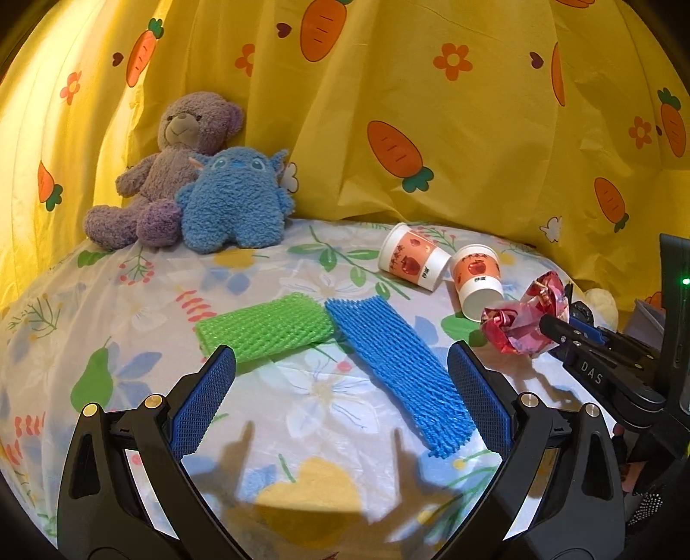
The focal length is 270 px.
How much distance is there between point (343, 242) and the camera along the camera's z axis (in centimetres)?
41.7

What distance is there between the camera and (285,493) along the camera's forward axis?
0.118m

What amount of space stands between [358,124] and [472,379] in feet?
1.419

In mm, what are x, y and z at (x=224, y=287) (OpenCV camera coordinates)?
(-142, 16, 298)

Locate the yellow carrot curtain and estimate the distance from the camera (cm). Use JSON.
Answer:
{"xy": [431, 108], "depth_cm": 39.6}

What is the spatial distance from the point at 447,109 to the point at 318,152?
0.837 ft

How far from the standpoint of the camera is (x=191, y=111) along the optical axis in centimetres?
38.7

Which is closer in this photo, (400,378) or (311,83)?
(400,378)

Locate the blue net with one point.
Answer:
[397,366]

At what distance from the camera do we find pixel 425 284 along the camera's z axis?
318 mm

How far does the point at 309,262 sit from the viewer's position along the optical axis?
0.366 meters

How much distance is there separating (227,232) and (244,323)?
0.742 ft

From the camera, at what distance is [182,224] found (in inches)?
13.48

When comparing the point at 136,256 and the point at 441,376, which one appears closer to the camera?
the point at 441,376

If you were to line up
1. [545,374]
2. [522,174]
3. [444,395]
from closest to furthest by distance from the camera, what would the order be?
[444,395]
[545,374]
[522,174]

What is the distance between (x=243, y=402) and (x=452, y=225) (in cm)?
48.0

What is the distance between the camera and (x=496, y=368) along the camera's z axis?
0.218 meters

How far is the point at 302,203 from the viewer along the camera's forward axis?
17.83 inches

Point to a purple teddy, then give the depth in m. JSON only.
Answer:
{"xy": [164, 172], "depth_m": 0.407}

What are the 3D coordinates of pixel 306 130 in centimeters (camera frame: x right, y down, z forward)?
(-5.7, -23.4, 37.9)

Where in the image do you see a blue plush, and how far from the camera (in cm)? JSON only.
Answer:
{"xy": [235, 203], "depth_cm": 36.4}
